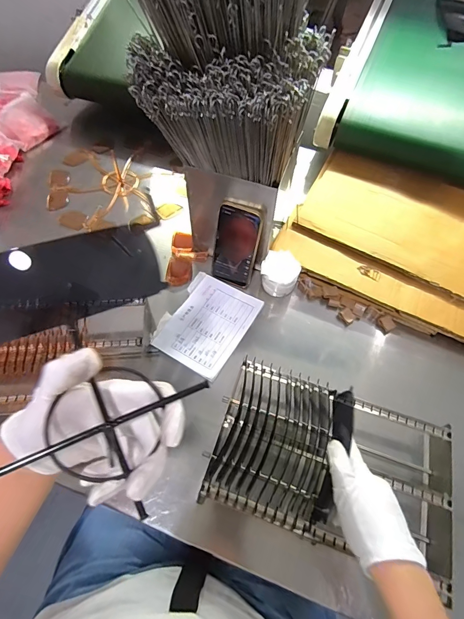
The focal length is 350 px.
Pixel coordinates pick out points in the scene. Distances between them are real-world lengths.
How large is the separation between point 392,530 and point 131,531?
1.081 feet

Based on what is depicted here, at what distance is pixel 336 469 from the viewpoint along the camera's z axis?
1.210 feet

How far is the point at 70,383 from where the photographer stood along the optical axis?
0.24m

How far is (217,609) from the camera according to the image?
0.39 m

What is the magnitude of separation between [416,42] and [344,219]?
0.48 metres

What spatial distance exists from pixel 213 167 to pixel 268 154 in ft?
0.30

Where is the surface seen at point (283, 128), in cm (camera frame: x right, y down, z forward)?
(6.3, -22.1, 42.3)

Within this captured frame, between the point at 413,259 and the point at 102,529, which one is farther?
the point at 413,259

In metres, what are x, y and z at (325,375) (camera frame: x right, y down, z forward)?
(0.156, 0.111, 0.575)

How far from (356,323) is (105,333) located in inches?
17.59

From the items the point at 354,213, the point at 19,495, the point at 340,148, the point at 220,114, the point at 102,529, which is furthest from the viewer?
the point at 340,148

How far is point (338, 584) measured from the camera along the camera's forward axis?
0.44 metres

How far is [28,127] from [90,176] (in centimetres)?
19.4

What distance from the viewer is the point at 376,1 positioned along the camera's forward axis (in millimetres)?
844

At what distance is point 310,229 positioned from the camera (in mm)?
688

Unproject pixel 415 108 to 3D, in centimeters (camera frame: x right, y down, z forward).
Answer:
(38.5, -42.1, 72.5)

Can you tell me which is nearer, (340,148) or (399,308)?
(399,308)

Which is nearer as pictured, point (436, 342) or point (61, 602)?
point (61, 602)

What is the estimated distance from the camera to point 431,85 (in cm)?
75.5

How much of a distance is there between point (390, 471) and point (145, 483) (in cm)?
43.8

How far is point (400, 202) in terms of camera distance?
2.322ft

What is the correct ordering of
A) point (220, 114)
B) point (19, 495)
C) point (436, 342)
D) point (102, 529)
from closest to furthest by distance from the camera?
point (19, 495), point (220, 114), point (102, 529), point (436, 342)

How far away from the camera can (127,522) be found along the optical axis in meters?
0.47
